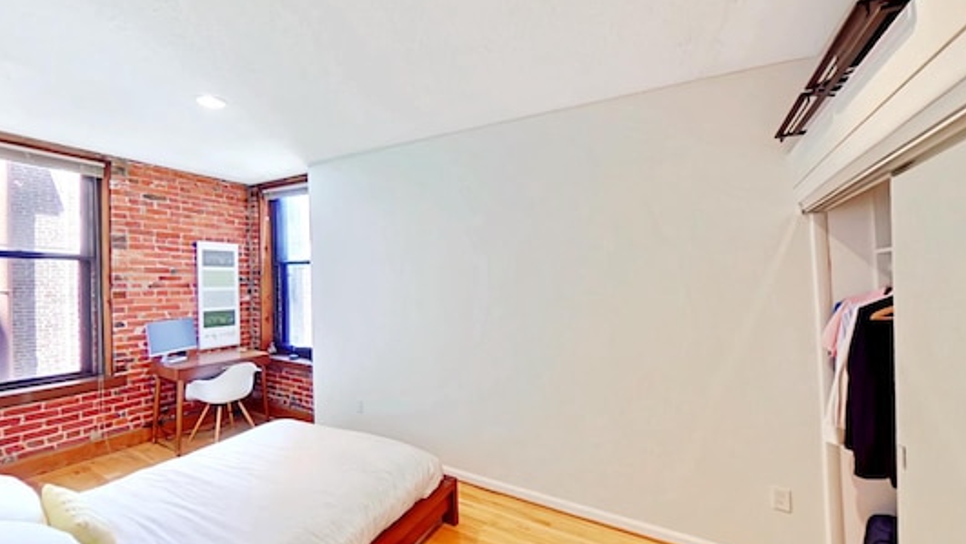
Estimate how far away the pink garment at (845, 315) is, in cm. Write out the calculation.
Endpoints: (889, 286), (828, 357)
True size ≈ 40.0 cm
Size in the image = √((889 − 828)² + (357 − 286)²) = 94 px
Focal length ≈ 400 px
Depth = focal length × true size ÷ size in the image = 400 × 40.0 ÷ 94 = 170.2 cm
